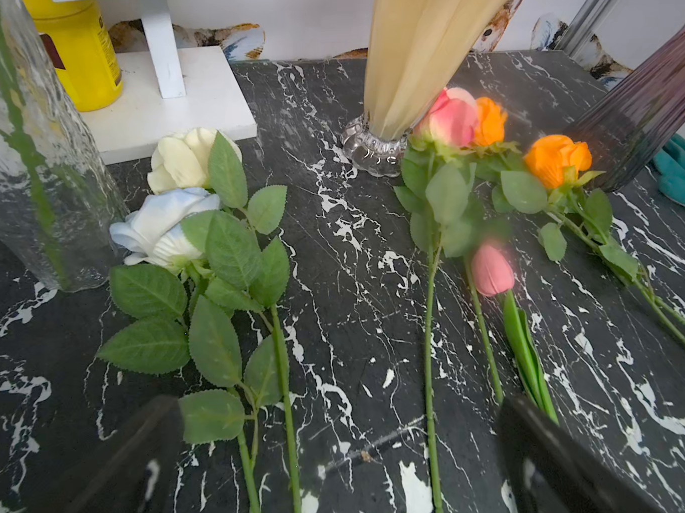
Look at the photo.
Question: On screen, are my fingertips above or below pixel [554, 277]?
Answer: below

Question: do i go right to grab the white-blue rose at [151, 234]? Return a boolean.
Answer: false

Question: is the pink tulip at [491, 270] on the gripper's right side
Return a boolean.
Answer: true

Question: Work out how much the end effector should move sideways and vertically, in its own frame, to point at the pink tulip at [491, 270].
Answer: right by 13.7 cm, then down by 8.7 cm

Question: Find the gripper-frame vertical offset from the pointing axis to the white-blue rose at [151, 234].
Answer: down by 2.9 cm

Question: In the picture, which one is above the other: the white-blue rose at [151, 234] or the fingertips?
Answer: the white-blue rose at [151, 234]

